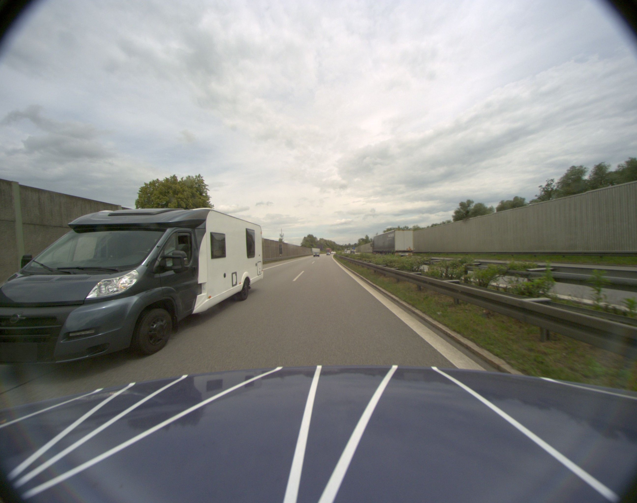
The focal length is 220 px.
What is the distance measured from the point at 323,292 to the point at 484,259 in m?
19.7

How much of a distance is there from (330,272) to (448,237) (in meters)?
22.2

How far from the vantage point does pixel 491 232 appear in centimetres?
2310

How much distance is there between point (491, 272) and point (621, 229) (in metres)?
15.7

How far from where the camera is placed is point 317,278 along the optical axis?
13519mm

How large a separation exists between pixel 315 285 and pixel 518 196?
101635 mm

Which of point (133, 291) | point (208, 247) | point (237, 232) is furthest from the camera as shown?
point (237, 232)

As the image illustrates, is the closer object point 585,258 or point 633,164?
point 585,258

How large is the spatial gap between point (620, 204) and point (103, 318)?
23.0 m

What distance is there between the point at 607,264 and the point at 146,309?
20.0 meters

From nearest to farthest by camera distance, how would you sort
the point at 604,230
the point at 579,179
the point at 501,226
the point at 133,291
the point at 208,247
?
the point at 133,291 < the point at 208,247 < the point at 604,230 < the point at 501,226 < the point at 579,179

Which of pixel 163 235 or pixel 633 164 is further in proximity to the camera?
pixel 633 164

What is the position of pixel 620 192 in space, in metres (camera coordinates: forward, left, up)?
(12.97, -17.45, 3.54)

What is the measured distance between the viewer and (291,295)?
8535 millimetres

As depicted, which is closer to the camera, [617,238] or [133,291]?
[133,291]

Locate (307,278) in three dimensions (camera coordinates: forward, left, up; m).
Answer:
(13.88, 0.78, -1.50)

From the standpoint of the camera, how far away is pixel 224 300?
5724mm

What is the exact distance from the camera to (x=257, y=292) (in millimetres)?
9399

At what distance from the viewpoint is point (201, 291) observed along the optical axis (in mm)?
4804

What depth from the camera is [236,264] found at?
657 cm

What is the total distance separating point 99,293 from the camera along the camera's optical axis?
3.12m

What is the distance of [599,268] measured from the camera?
11704 millimetres

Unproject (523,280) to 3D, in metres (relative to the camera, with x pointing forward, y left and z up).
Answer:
(4.50, -4.10, -0.54)
